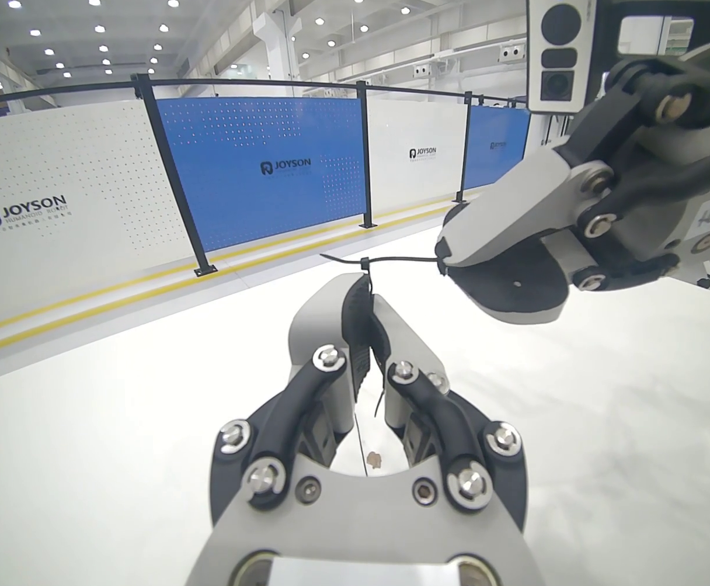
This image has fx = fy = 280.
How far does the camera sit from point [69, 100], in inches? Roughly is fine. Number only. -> 56
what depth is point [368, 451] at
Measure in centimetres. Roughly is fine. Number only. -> 22
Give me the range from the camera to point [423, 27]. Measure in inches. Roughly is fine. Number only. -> 173
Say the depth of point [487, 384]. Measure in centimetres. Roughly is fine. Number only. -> 27
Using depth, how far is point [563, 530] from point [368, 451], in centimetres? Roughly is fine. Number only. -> 14
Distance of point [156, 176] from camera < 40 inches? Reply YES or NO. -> NO
